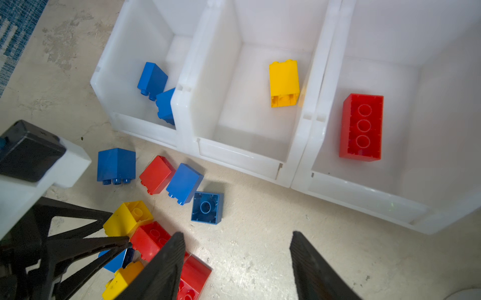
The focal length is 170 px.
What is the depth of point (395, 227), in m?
0.178
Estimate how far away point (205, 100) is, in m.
0.189
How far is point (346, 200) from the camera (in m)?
0.159
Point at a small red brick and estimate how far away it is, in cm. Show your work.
Position in the image: (155, 174)
Opposite edges: (147, 166), (167, 184)
Size in the image = √((167 − 147)² + (184 − 166)²) = 27 px
Actual size ≈ 3.6 cm
Depth = focal length × actual size ÷ size in the image = 170 × 3.6 ÷ 27 = 22.7 cm
